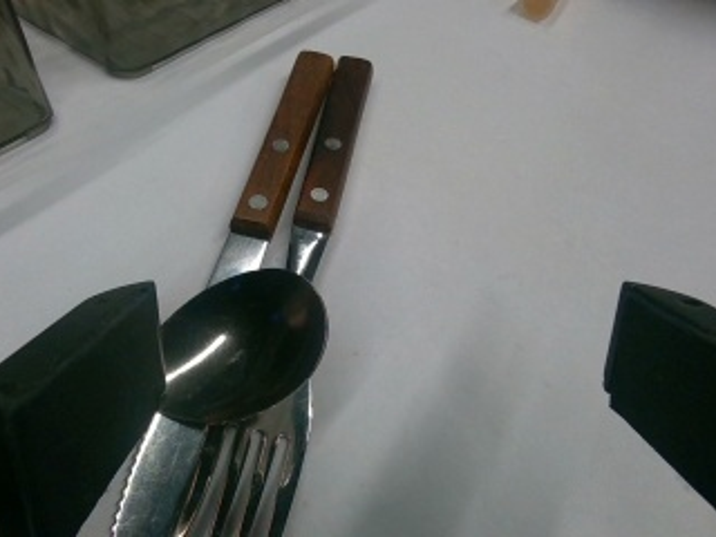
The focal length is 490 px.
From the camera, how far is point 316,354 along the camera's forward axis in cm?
11.5

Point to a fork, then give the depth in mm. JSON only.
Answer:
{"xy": [238, 495], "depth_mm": 106}

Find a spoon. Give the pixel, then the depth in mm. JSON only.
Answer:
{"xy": [238, 345], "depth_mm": 117}

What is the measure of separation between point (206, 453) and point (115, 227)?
0.266 ft

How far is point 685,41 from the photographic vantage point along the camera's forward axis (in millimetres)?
300

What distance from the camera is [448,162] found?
19.6cm

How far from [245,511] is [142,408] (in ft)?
0.14

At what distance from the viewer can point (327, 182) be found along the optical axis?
0.538 ft

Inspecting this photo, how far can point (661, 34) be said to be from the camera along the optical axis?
0.986 ft

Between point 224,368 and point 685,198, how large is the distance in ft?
0.66

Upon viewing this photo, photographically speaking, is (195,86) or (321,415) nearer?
(321,415)

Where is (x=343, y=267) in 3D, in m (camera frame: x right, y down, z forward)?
(-0.005, 0.000, 0.156)

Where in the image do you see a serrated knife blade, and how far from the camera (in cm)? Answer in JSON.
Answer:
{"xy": [148, 475], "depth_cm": 10.7}

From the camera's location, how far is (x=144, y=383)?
0.254 ft

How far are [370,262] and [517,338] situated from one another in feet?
0.17

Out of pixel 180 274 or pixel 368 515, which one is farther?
pixel 180 274

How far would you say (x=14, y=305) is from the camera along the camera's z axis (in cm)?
13.0

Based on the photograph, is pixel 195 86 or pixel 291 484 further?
pixel 195 86

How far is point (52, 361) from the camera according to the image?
5.9 centimetres

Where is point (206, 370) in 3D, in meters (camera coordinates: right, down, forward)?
(-0.034, 0.023, 0.109)
